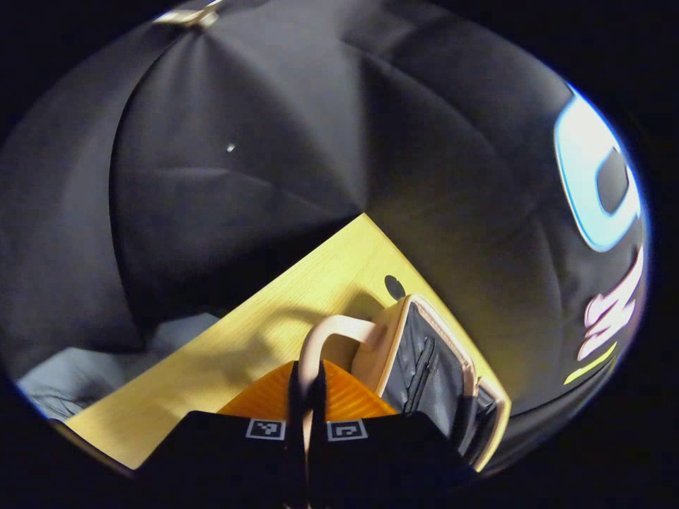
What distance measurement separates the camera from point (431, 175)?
336 millimetres

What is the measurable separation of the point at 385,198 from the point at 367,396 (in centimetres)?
39.1

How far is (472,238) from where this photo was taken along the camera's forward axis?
36.4cm

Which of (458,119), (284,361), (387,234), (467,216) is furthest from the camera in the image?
(387,234)

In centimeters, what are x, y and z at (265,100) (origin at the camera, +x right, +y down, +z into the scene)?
(-9.5, -25.2, 23.8)

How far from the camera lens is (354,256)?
0.362 meters

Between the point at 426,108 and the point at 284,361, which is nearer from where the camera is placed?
the point at 284,361

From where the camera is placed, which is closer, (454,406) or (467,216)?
(454,406)

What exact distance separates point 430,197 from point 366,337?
0.294 metres

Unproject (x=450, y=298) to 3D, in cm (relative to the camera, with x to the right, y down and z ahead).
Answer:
(26.0, 11.3, 47.0)

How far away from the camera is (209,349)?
0.146 m

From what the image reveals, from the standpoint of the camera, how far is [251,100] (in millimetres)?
230

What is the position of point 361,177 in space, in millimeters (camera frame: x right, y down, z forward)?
(43, -162, 399)

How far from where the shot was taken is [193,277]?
15.74 inches

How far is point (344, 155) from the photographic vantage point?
358mm

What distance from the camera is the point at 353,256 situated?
1.186ft

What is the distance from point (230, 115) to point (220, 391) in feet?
1.223

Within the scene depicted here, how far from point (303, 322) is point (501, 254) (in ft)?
1.214

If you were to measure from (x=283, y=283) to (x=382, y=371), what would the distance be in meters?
0.147

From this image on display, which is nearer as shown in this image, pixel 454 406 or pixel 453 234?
pixel 454 406

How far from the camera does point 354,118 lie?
1.010ft

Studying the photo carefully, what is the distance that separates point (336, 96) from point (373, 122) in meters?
0.080

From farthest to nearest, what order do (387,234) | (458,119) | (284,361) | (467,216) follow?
1. (387,234)
2. (467,216)
3. (458,119)
4. (284,361)
